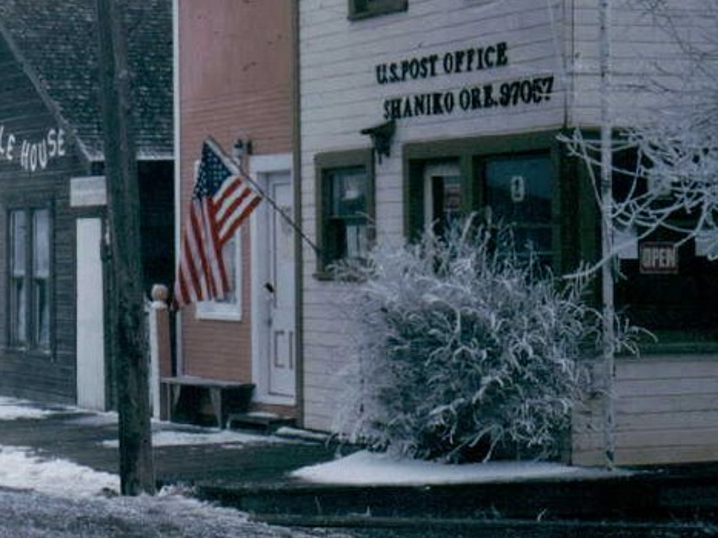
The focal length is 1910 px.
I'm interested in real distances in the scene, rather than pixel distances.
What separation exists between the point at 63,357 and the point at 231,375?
471 centimetres

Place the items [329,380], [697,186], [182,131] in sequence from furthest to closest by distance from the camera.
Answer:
[182,131] → [329,380] → [697,186]

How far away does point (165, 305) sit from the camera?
72.9 feet

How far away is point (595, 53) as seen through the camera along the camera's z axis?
16308mm

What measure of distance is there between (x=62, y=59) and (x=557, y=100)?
1133 cm

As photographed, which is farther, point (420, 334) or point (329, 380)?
point (329, 380)

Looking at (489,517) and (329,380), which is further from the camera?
(329,380)

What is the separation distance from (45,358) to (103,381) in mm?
2427

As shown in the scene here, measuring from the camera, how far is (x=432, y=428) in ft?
52.8

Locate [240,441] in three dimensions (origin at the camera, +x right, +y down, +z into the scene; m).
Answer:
(-1.22, 1.78, 19.71)

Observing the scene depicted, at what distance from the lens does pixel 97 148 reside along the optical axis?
965 inches

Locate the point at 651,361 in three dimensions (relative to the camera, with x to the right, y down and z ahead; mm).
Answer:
(2495, 792, 16508)

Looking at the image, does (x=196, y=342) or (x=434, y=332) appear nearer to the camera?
(x=434, y=332)

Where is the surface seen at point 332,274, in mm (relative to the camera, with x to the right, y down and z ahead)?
(-273, 56, 19907)

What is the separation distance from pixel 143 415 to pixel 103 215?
8.83 m

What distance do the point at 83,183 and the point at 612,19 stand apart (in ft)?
33.8

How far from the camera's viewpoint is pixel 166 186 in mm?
24586

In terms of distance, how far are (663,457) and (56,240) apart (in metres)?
12.2

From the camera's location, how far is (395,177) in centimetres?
1888

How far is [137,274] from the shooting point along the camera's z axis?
53.1ft

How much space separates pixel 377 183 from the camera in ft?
62.9

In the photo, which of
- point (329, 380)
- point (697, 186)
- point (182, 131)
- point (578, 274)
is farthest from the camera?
point (182, 131)

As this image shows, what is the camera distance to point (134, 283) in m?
16.1
